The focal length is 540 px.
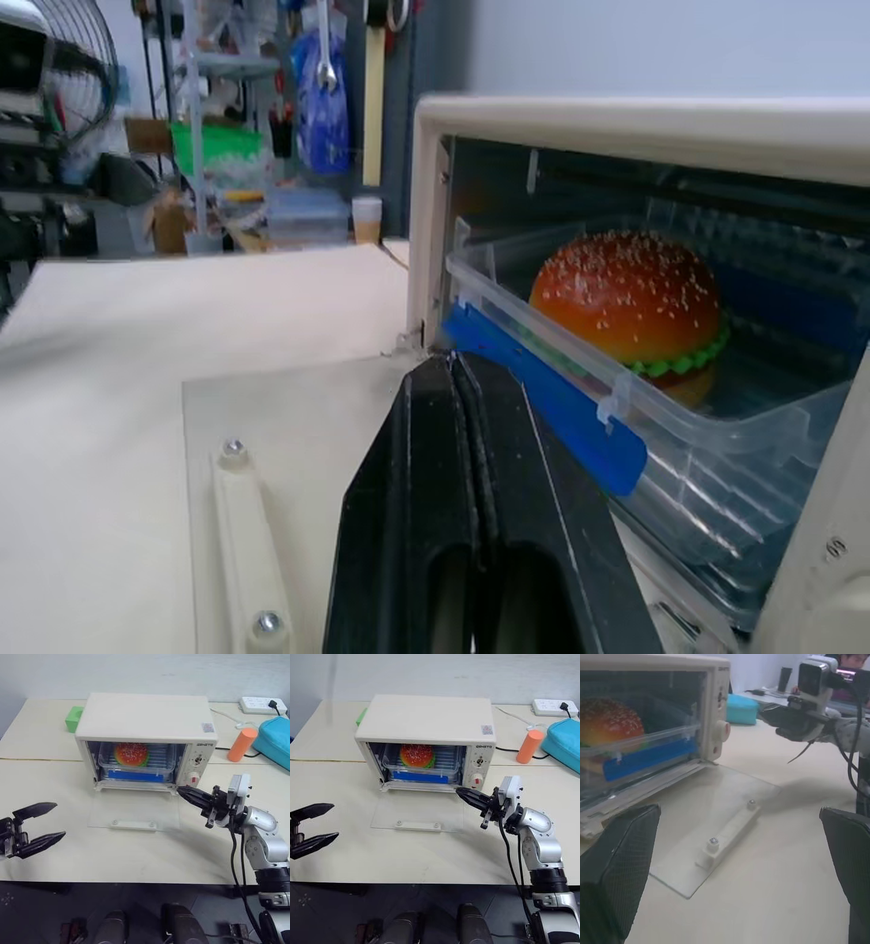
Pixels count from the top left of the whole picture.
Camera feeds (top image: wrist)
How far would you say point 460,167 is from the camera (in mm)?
323

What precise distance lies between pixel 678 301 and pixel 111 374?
37.4cm

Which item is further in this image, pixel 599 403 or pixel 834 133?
pixel 599 403

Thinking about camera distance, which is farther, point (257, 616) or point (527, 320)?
point (527, 320)

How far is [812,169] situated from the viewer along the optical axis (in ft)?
0.48

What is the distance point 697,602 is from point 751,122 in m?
0.16

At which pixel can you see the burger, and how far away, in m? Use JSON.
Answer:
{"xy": [627, 293], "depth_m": 0.254}

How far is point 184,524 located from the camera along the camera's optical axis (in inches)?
9.89

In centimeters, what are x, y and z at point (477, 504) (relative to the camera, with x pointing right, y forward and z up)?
(0.6, 6.2, -2.0)

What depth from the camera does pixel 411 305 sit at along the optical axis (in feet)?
1.14

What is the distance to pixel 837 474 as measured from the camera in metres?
0.14

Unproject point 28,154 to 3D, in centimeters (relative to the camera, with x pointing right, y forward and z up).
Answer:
(-21.0, 28.0, 9.0)

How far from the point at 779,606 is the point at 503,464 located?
0.15 m

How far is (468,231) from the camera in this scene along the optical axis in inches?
13.36

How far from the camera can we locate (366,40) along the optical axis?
101.1 cm

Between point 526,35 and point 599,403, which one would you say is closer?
point 599,403

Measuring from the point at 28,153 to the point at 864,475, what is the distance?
0.38m

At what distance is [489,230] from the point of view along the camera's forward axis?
346 mm
